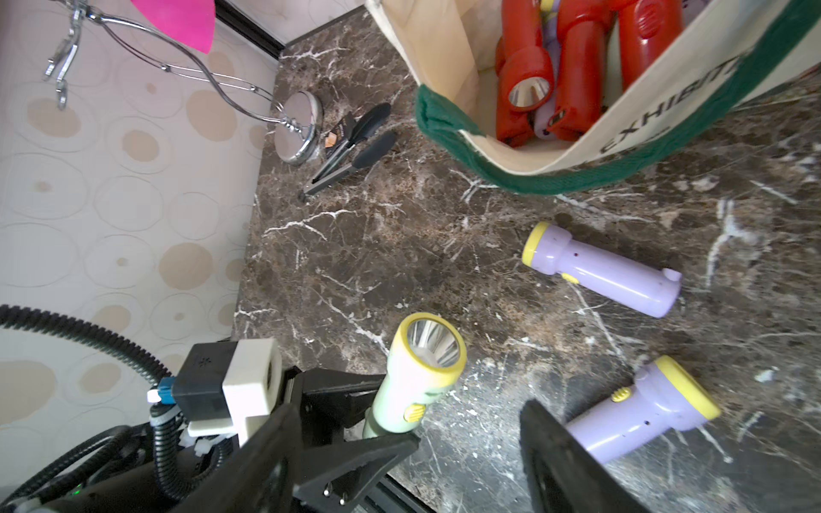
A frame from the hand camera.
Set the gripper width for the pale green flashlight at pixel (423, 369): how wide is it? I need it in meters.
0.037 meters

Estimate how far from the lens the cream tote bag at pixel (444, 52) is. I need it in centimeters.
25.7 centimeters

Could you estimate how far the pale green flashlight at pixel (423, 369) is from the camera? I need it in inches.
6.4 inches

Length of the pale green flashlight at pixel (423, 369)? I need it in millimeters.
78 millimeters

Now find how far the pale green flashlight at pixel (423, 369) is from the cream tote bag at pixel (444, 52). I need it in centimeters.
24.8 centimeters

